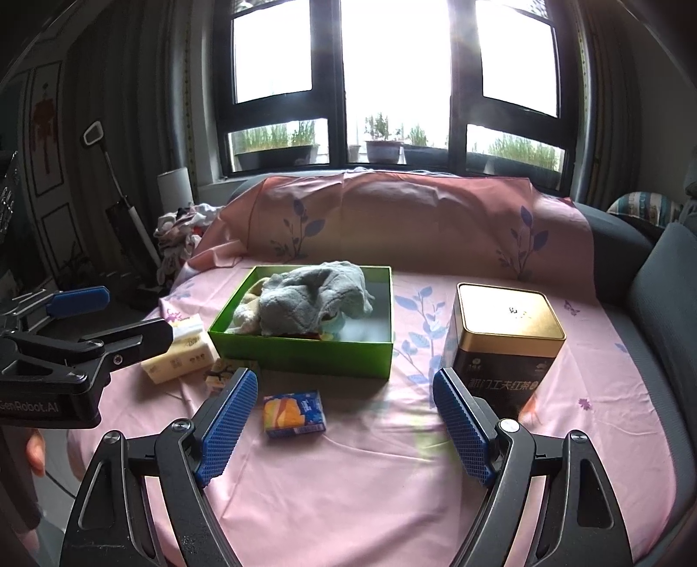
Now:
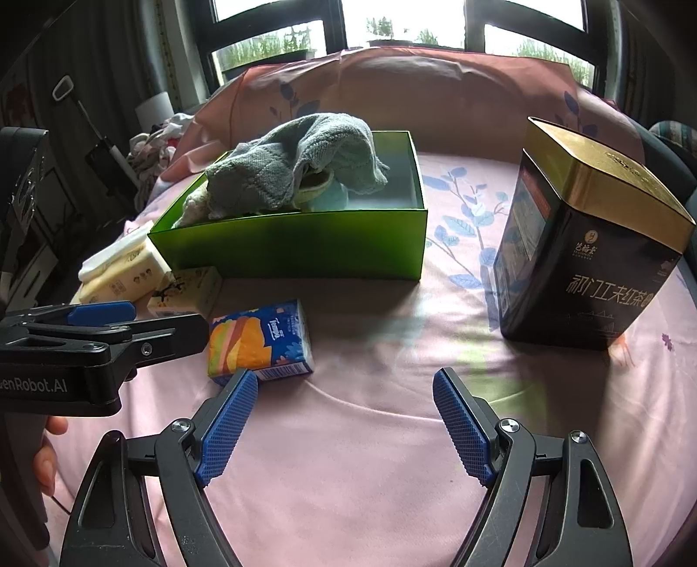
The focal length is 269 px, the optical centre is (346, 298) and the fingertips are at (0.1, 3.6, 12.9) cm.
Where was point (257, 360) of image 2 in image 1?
[296, 422]
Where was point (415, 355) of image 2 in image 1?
[383, 422]
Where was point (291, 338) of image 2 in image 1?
[316, 411]
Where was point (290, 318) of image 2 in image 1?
[314, 400]
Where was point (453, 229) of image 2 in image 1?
[414, 343]
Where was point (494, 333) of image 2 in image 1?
[432, 409]
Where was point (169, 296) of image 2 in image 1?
[225, 378]
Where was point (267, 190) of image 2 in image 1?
[299, 321]
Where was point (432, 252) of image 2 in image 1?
[399, 360]
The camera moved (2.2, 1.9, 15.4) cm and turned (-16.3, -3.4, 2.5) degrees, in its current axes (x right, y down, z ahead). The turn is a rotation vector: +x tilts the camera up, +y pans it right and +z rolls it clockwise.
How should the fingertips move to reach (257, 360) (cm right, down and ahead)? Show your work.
Match in image 1: (296, 422)
Lens distortion: small
Corrected for the turn = (296, 422) rotated by (16.3, 3.4, -2.5) degrees = (319, 339)
Disparity in x = 319 - 257 = 62 px
Pixels from centre = 319 - 346 = -27 px
Depth = (focal length · move right - pixels from centre · move ahead) / disparity = (269 · 2.2 - (-27) · 15.4) / 62 = (591.8 - (-415.8)) / 62 = 1007.6 / 62 = 16.3 cm
Right of the camera ≈ -5.6 cm
Down from the camera ≈ 3.9 cm
From the fingertips = (right, down, depth) - fingertips = (-5.6, 3.9, 16.3) - (0.1, 3.6, 12.9) = (-5.7, 0.3, 3.4) cm
Between the fingers? no
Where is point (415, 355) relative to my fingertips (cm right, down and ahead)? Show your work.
Match in image 1: (383, 422)
Lens distortion: too large to triangulate
Depth by eye ≈ 18.2 cm
Right of the camera ≈ 4.9 cm
Down from the camera ≈ 4.0 cm
From the fingertips = (right, down, depth) - fingertips = (4.9, 4.0, 18.2) - (0.1, 3.6, 12.9) = (4.8, 0.4, 5.3) cm
Between the fingers? no
